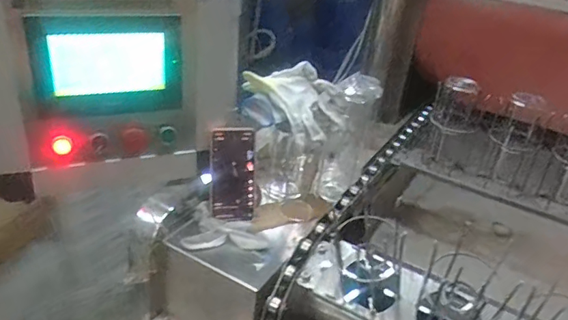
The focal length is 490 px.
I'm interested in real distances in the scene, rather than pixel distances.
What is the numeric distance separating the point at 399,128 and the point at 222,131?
61.7 cm

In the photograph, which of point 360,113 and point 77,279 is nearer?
point 360,113

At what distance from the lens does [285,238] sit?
884 millimetres

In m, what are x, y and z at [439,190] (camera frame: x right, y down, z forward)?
(0.396, 0.078, 1.255)

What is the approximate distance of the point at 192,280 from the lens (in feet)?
2.582

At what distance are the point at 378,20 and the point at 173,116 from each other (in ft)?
2.149

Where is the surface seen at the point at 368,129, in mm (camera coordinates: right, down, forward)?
(199, -71, 1152)

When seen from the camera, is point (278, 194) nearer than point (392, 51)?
Yes

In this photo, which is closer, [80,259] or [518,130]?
[518,130]

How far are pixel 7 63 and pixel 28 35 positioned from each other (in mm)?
49

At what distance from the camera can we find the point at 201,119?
0.828 meters

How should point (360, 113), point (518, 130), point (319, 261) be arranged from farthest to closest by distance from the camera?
1. point (360, 113)
2. point (518, 130)
3. point (319, 261)

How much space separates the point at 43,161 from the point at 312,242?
1.417 feet

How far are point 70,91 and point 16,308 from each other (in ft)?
3.764

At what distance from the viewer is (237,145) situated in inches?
32.72

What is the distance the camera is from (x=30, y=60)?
26.75 inches

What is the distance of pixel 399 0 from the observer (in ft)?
3.879

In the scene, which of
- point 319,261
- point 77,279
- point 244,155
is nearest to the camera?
point 319,261

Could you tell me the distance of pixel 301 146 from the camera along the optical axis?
0.820 metres

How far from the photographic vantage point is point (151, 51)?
74.2 cm

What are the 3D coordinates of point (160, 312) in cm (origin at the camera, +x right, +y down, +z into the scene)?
(-21.2, 26.3, 84.7)

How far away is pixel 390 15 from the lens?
118.9cm

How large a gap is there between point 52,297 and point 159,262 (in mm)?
1116
